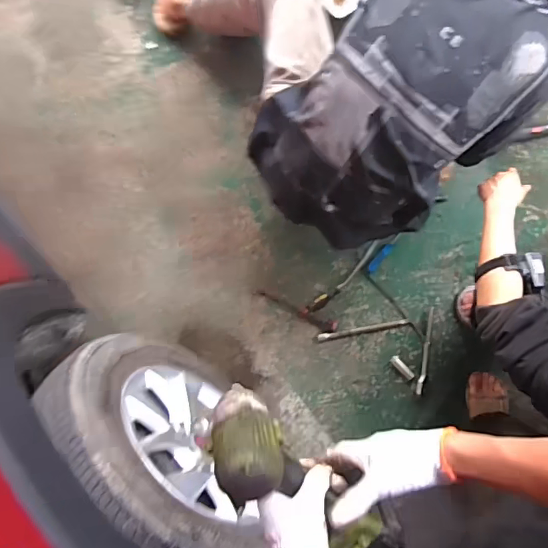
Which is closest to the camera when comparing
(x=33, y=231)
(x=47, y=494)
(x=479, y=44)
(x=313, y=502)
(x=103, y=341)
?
(x=313, y=502)

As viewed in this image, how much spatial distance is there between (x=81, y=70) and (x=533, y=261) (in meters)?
1.400

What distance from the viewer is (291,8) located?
1.098 metres

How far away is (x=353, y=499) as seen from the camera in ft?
1.465

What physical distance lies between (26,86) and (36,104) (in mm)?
50

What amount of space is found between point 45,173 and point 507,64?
1.328 meters

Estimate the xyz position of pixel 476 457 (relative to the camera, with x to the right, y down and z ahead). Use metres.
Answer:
(0.177, 0.161, 0.402)

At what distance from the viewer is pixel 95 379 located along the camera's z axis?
0.969 meters

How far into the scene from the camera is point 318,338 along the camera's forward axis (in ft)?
4.471

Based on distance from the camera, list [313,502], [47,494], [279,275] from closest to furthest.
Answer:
[313,502] < [47,494] < [279,275]

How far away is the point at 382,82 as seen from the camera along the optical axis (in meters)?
0.825

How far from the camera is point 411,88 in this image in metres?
0.816

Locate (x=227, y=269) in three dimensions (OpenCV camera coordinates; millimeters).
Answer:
(-114, -5, 1399)

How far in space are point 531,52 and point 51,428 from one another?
3.189 feet

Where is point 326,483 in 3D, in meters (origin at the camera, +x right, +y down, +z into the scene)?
(0.052, 0.207, 0.473)

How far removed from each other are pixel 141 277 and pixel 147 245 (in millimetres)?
92

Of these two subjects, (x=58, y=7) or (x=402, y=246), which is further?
(x=58, y=7)

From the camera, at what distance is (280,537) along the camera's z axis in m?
0.454

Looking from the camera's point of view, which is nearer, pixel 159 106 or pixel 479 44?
pixel 479 44

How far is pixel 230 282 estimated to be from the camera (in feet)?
4.602

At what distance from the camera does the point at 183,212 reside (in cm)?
149.6

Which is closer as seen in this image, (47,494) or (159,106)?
(47,494)

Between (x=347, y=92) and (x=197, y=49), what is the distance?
2.640 ft
